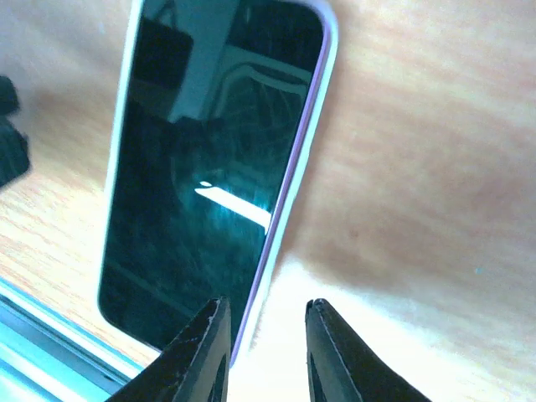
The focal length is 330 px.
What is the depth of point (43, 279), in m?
0.17
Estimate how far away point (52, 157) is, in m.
0.16
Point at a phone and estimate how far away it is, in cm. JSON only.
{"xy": [224, 79], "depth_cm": 11.7}
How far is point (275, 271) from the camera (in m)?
0.14
